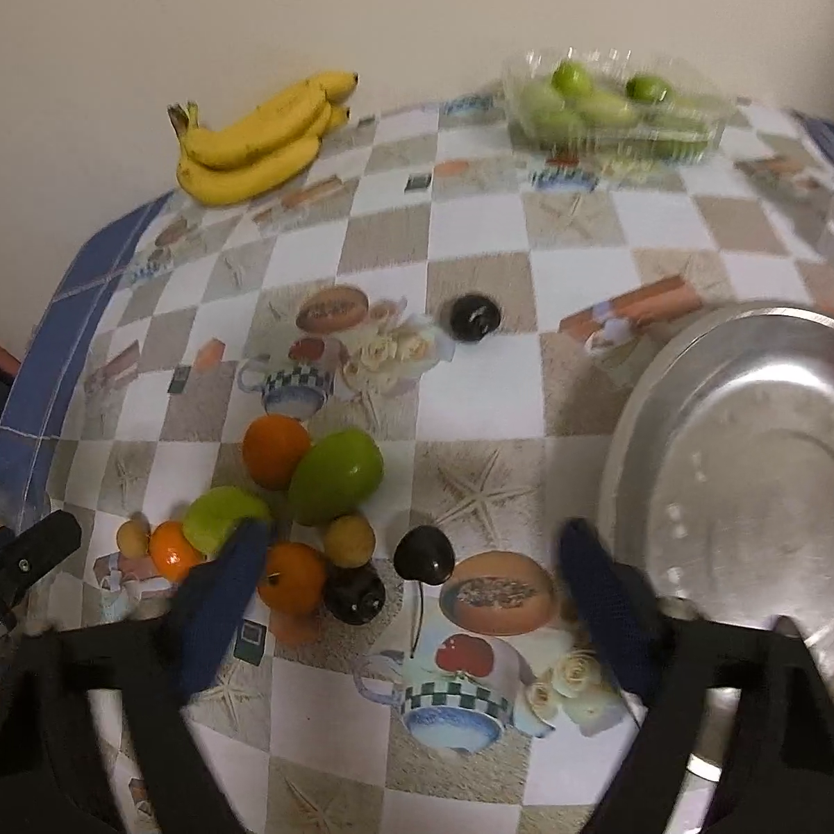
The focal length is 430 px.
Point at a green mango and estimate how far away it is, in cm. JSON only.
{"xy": [337, 477], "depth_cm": 19.1}
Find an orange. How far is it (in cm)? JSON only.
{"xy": [274, 451], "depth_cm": 20.6}
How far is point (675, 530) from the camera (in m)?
0.16
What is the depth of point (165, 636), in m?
0.06
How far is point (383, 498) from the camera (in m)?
0.21
